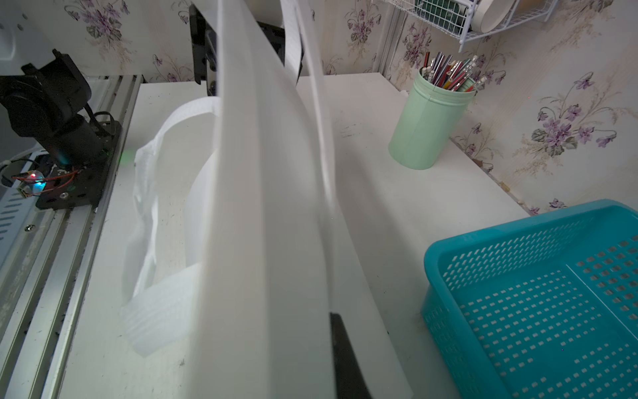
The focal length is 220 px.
### If the robot grabbed at the view's centre and missed the blue basket near (530, 311), on which side of the blue basket near (530, 311) did that attempt land, right or left?
a: left
b: right
a

### Does the part of the blue basket near (530, 311) fall inside the right half of the frame?
a: yes
b: no
a

